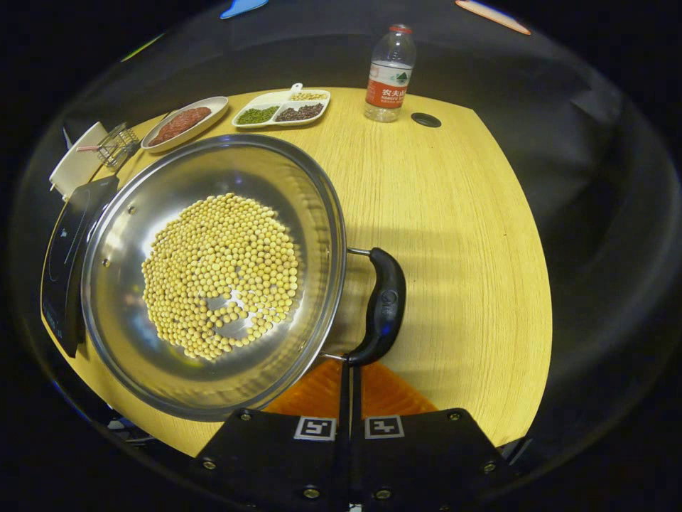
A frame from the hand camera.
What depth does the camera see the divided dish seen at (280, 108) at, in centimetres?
about 31.2 cm
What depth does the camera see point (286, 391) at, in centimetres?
about 9.1 cm
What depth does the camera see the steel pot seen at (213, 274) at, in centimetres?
about 18.6 cm
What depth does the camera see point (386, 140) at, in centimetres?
about 29.1 cm
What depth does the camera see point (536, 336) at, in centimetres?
about 17.0 cm
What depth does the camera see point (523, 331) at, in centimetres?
about 17.4 cm
